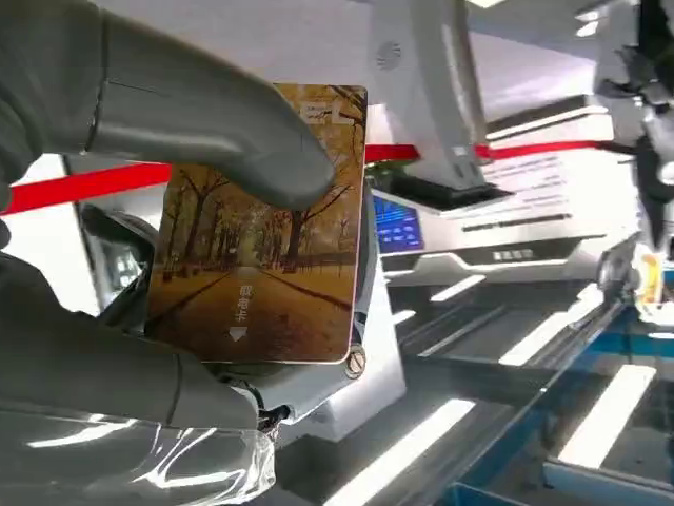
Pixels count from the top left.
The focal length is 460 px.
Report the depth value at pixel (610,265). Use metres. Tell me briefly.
Close to 4.66 metres.
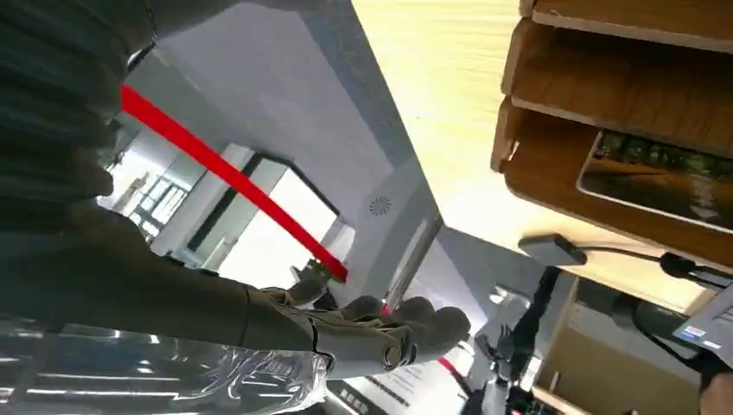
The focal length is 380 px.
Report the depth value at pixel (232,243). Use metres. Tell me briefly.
Close to 3.24 metres.
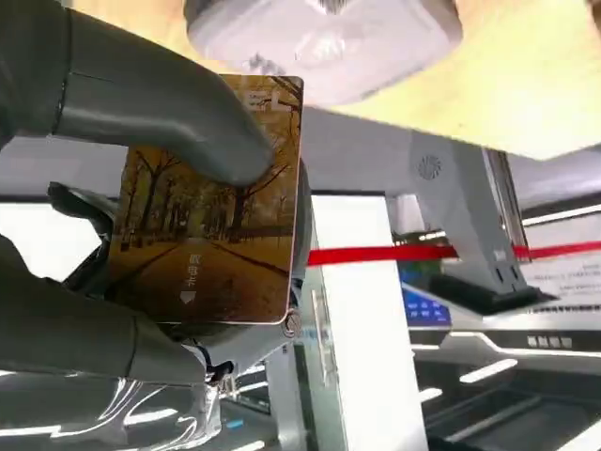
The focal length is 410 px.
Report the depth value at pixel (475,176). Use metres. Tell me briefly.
Close to 1.47 metres.
